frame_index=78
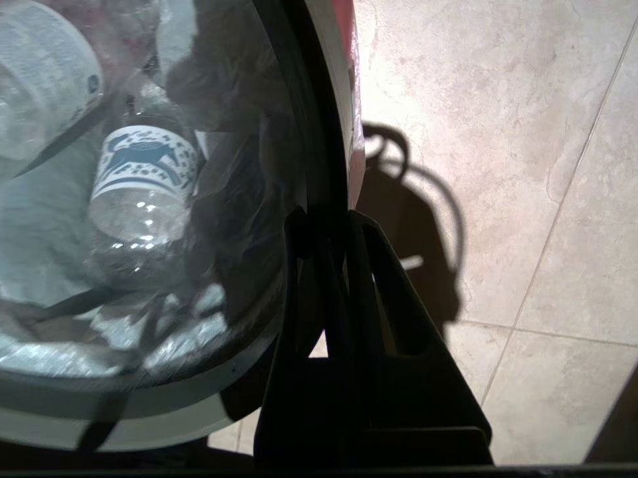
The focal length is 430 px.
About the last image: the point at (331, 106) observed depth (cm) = 10.9
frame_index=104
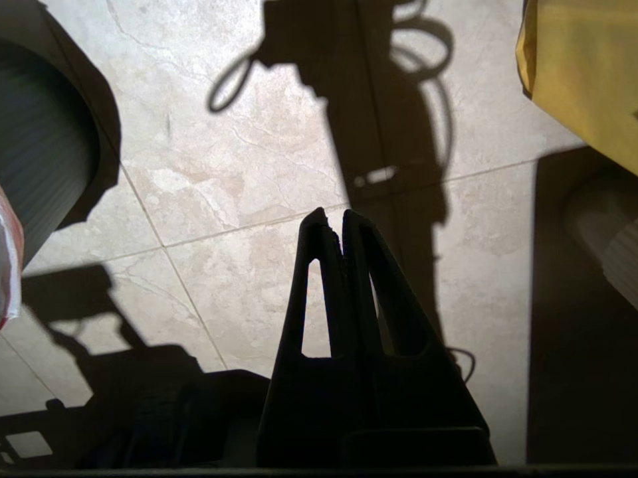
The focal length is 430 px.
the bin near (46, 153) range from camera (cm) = 36.6
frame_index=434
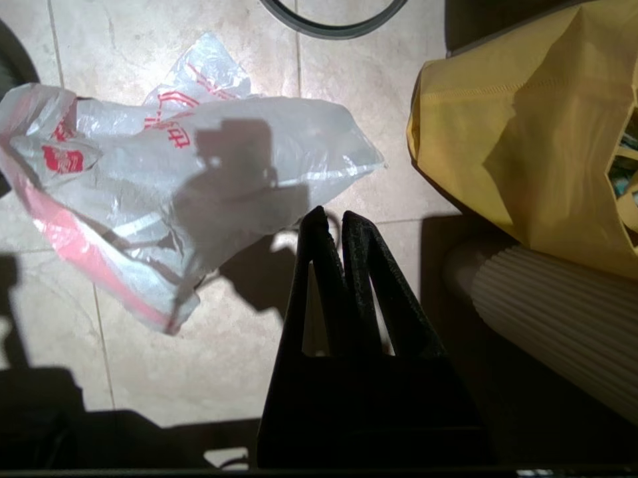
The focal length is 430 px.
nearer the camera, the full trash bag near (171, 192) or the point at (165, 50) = full trash bag near (171, 192)
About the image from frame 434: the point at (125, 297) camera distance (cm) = 36.7
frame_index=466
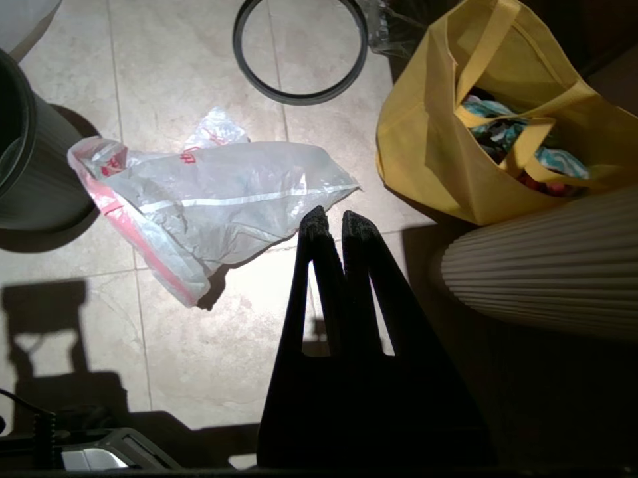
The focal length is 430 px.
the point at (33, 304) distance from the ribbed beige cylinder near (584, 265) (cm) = 82.9
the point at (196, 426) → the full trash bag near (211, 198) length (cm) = 40.6
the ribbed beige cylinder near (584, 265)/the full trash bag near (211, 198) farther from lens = full trash bag
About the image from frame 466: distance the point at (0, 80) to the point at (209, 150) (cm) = 30.1
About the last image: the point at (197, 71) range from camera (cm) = 79.2
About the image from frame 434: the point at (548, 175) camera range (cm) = 44.5
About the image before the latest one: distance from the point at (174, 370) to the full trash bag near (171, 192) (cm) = 34.2
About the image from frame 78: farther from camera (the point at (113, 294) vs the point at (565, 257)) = point at (565, 257)
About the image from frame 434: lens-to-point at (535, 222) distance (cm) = 51.2
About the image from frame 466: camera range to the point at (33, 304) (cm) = 74.0
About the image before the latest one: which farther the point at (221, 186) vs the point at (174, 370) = point at (174, 370)
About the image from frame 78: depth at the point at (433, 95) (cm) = 41.5
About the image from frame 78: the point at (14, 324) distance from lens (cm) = 18.8
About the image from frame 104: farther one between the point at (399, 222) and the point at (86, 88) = point at (399, 222)
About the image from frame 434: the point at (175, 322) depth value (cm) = 44.2
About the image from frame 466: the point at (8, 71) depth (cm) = 51.4
